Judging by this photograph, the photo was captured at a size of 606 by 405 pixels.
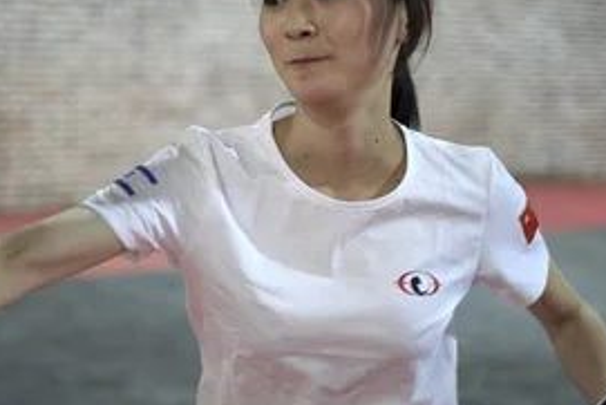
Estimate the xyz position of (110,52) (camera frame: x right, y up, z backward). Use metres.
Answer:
(-1.35, 1.05, -7.97)

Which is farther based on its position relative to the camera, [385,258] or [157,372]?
[157,372]

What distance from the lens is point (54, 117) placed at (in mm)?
7745

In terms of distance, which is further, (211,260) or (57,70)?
(57,70)

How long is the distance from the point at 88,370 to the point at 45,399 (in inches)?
15.5

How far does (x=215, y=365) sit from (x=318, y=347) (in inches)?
5.7

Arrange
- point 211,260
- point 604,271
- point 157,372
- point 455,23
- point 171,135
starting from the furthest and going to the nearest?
point 455,23
point 171,135
point 604,271
point 157,372
point 211,260

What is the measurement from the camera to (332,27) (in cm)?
128

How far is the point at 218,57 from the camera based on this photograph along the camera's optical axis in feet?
28.2

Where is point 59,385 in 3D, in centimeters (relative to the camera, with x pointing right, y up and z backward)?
(-85, -64, -399)

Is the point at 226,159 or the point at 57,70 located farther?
the point at 57,70

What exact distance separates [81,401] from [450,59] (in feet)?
22.7

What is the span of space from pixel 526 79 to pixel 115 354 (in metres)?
7.14

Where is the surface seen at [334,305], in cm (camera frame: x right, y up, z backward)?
(3, -11, -127)

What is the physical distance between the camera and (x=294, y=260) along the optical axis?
1287 mm

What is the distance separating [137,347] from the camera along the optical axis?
4.58m

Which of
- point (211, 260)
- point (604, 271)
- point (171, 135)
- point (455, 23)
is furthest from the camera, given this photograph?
point (455, 23)

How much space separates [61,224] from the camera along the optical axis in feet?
3.97

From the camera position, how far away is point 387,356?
1299 millimetres

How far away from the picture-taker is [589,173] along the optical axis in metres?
11.6

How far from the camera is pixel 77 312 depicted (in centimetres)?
510

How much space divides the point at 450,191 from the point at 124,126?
6933mm

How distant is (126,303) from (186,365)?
1061 millimetres
